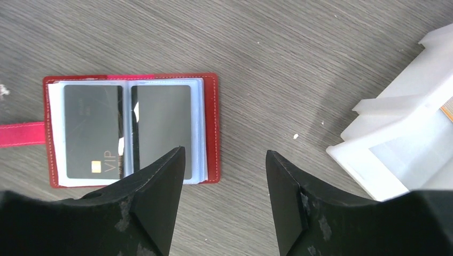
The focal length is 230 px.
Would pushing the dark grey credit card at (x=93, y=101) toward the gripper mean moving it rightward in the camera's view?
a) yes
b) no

a

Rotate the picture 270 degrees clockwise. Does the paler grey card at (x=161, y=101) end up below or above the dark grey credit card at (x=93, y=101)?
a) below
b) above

b

